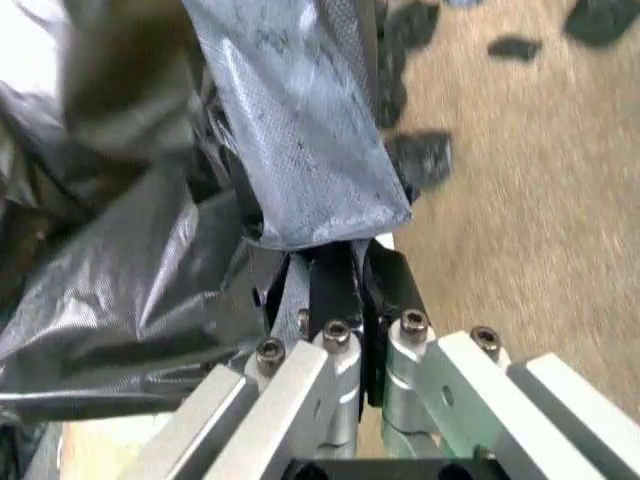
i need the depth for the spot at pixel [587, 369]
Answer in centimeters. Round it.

31

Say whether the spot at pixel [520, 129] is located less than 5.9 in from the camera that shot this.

No

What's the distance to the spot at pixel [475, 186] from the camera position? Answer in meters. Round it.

0.38

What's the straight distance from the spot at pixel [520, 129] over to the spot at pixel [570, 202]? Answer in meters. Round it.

0.08

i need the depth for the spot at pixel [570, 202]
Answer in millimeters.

340

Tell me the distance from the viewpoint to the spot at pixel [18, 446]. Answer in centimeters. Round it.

62

